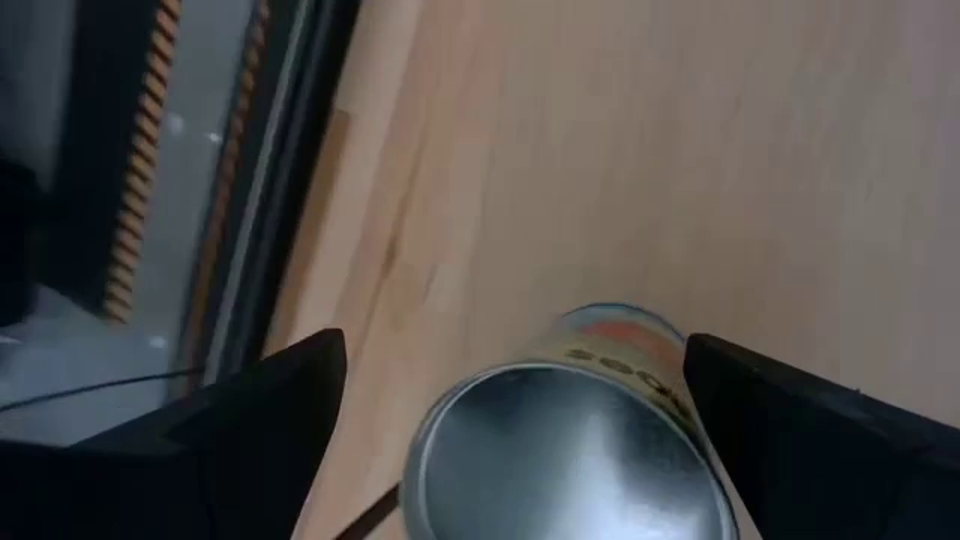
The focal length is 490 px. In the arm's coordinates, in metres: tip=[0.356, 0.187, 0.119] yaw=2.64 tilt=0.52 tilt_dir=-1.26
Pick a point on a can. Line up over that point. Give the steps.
Can: pixel (567, 449)
Going straight down, the gripper lands at: (529, 358)
Offset right in the image ~ 0.008 m
Offset up in the image ~ -0.021 m
Image right, in the arm's axes = (cos(yaw), sin(yaw)) = (cos(2.64), sin(2.64)) = (-0.877, 0.481)
Image up, in the arm's axes = (-sin(yaw), cos(yaw)) = (-0.481, -0.877)
Move = offset right * image right + offset up * image up = 0.008 * (-0.877, 0.481) + (-0.021) * (-0.481, -0.877) = (0.003, 0.022) m
New position = tip + move = (0.356, 0.187) + (0.003, 0.022) = (0.359, 0.209) m
Length of the move = sqrt(0.003**2 + 0.022**2) = 0.022 m
Already lined up (within 0.02 m)? 0.022 >= 0.02, so no
